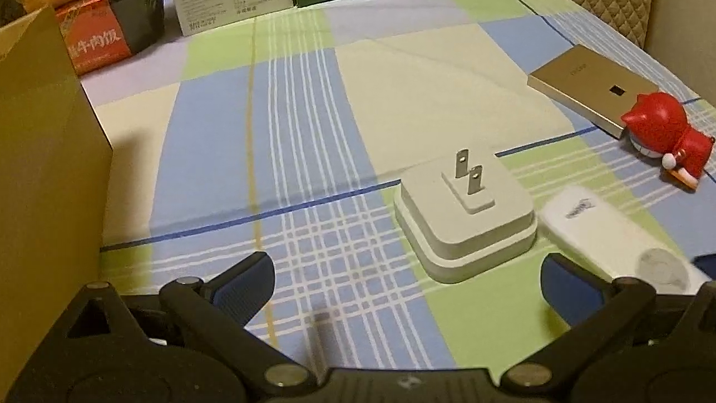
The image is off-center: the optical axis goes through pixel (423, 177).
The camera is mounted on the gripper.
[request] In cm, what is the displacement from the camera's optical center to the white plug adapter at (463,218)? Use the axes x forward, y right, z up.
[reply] (19.4, 2.5, -3.0)
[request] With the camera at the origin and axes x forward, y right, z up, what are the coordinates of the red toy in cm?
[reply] (23.3, 16.2, 1.4)
